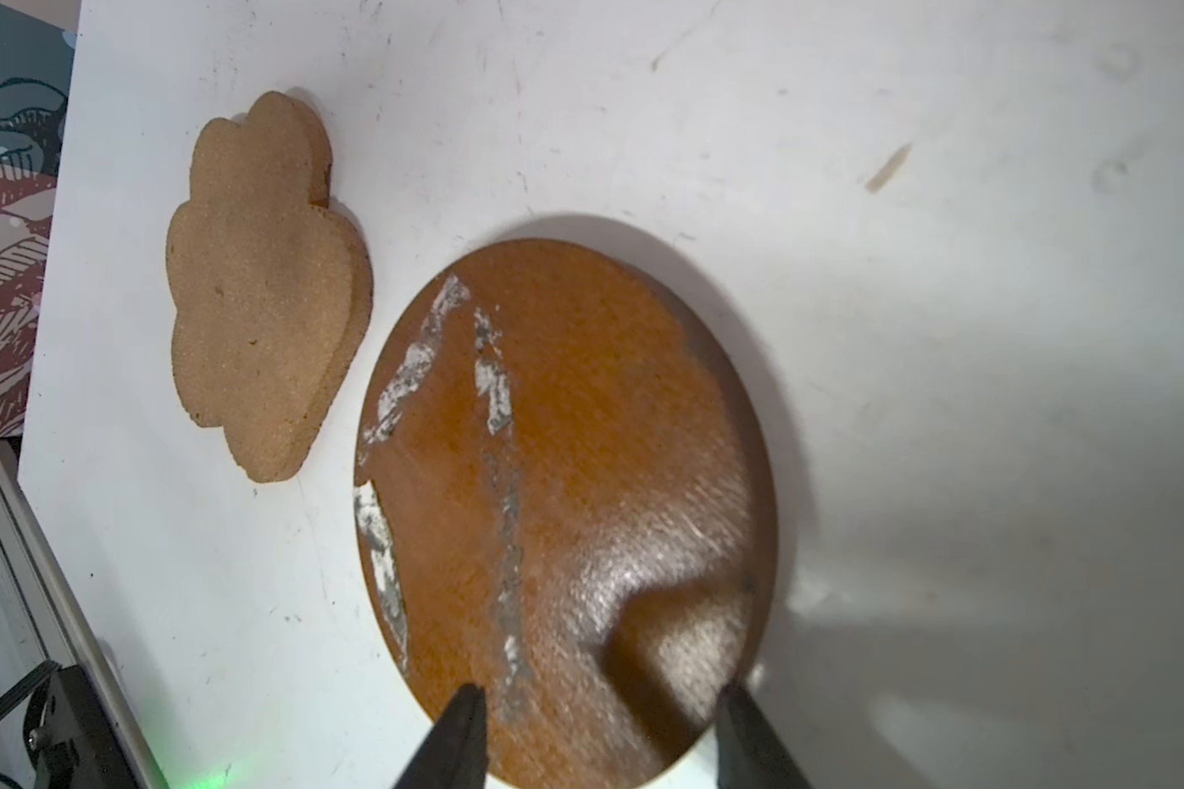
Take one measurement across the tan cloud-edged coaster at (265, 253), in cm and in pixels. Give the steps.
Real size ~ 12.0 cm
Opposite edges: (259, 98), (280, 480)
Apparent size = sqrt((280 - 259)**2 + (480 - 98)**2) = 383 px
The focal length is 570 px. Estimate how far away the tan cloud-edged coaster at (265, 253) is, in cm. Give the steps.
Depth = focal length * real size / apparent size = 570 * 12.0 / 383 = 17.9 cm
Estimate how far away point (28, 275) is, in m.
0.393
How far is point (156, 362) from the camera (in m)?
0.254
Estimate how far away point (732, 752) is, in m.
0.080
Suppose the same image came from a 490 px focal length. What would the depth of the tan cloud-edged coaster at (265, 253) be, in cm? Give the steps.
Depth = focal length * real size / apparent size = 490 * 12.0 / 383 = 15.4 cm
